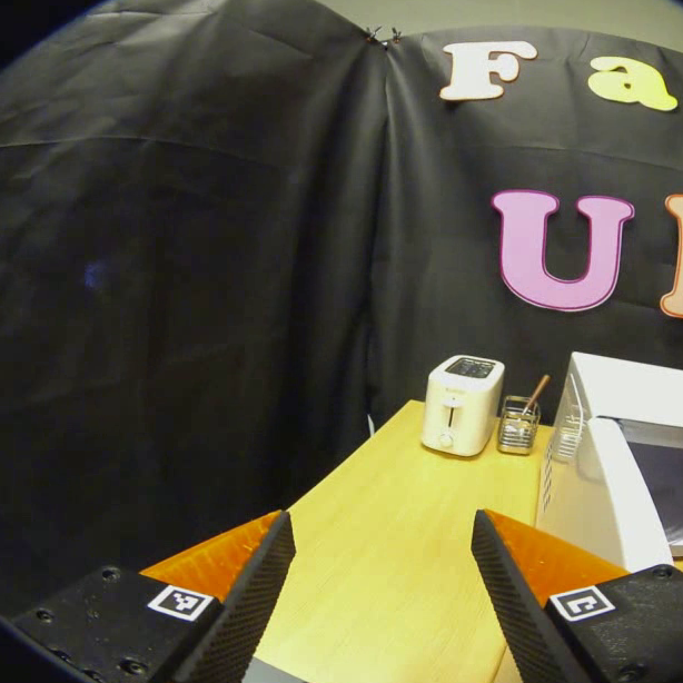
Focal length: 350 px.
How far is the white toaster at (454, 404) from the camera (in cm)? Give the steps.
Actual size ≈ 12.9 cm
Edges: (426, 399), (496, 412)
Apparent size = sqrt((496 - 426)^2 + (412 - 399)^2) = 71 px
Depth = focal length * actual size / apparent size = 350 * 12.9 / 71 = 63.6 cm
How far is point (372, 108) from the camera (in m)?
0.707
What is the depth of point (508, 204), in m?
0.704
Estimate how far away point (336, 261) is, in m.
0.759
